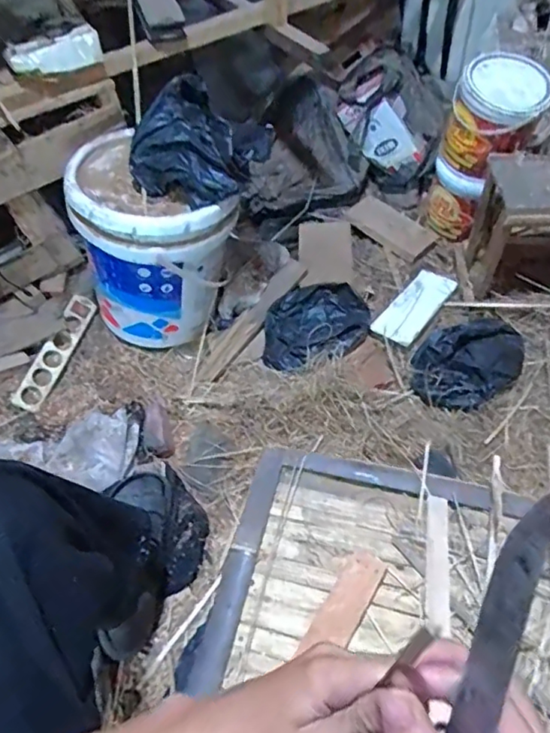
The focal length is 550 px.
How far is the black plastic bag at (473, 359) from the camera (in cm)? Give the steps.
Edge pixels: (410, 363), (523, 363)
Real size: about 22.0 cm
Size in pixels = 523 - 410 = 113 px
Depth = focal length * real size / size in pixels = 550 * 22.0 / 113 = 107.1 cm
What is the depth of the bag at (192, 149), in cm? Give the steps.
Edge pixels: (207, 89), (137, 190)
Real size: about 20.8 cm
Size in pixels = sqrt((207 - 137)^2 + (190 - 89)^2) = 123 px
Depth = focal length * real size / size in pixels = 550 * 20.8 / 123 = 93.0 cm
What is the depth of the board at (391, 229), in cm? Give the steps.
Edge pixels: (354, 205), (428, 251)
Real size: about 21.6 cm
Size in pixels = sqrt((428 - 354)^2 + (251 - 205)^2) = 87 px
Depth = focal length * real size / size in pixels = 550 * 21.6 / 87 = 136.6 cm
